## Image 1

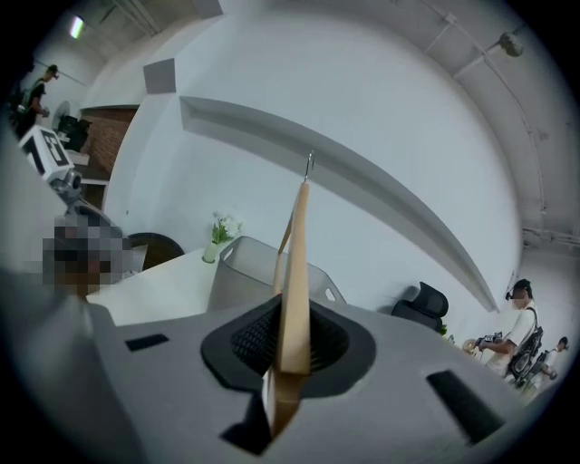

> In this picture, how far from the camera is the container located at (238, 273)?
0.271 metres
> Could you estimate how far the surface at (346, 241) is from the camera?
0.700 metres
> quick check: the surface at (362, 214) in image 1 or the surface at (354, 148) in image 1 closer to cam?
the surface at (354, 148) in image 1
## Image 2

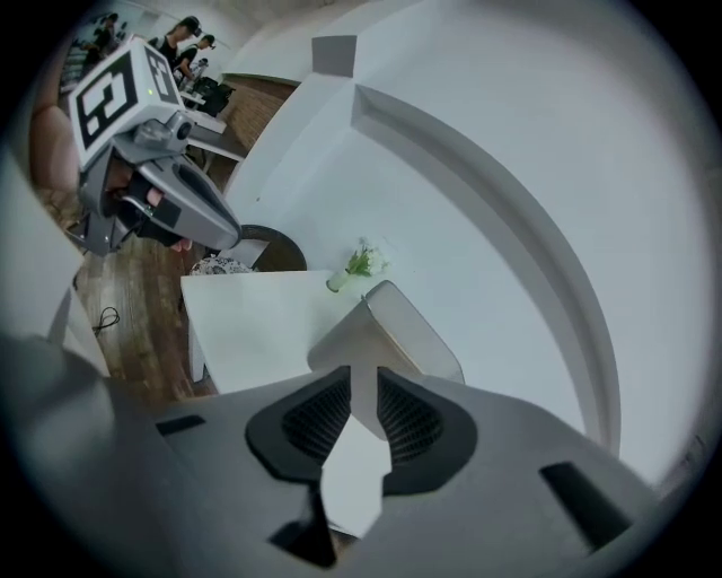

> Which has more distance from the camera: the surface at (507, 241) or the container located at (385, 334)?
the surface at (507, 241)
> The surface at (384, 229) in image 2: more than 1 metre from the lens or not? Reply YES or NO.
NO
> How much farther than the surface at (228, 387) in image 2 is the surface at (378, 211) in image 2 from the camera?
0.465 metres
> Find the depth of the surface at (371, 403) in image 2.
0.347 metres
